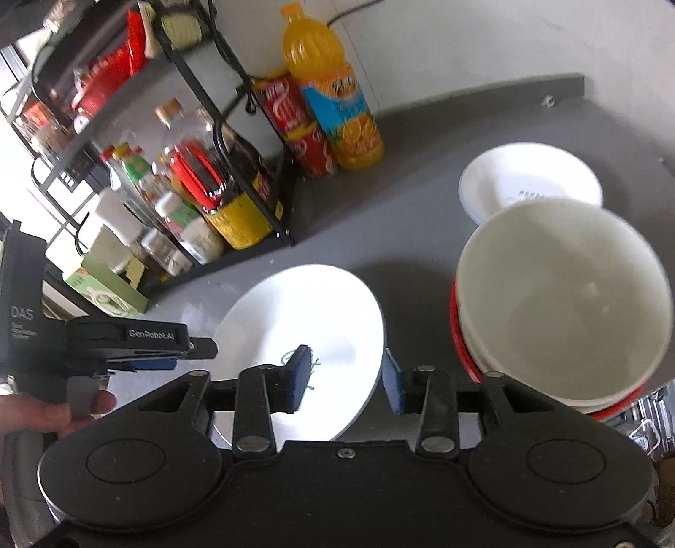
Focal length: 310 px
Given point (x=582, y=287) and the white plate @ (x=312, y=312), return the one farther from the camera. The white plate @ (x=312, y=312)
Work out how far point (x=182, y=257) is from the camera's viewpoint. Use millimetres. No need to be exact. Approx. 476 mm
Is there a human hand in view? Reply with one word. Yes
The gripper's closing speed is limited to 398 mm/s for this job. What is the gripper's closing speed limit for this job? The closing speed limit is 398 mm/s.
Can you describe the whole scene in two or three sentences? A black two-fingered gripper is held over a grey countertop with white dishes and a stack of bowls on it. A black rack filled with bottles and jars stands at the back left, beside red cans and a bottle of orange drink. Part of a hand is visible at the left edge, holding the gripper device.
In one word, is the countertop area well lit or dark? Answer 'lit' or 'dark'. Lit
